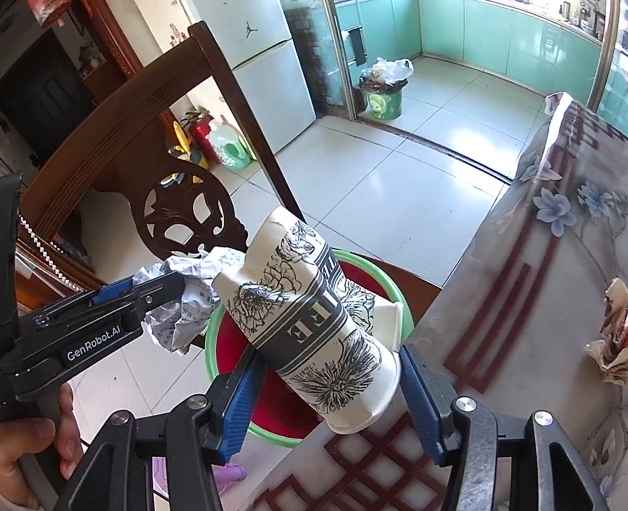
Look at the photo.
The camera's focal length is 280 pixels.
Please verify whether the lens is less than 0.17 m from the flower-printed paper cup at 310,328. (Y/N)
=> Y.
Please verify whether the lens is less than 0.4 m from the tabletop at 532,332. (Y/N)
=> Y.
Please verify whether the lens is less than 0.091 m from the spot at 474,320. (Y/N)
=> N.
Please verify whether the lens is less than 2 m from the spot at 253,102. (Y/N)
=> Y.
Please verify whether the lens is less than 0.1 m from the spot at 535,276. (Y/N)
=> N.
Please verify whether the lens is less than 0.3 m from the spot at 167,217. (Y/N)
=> N.
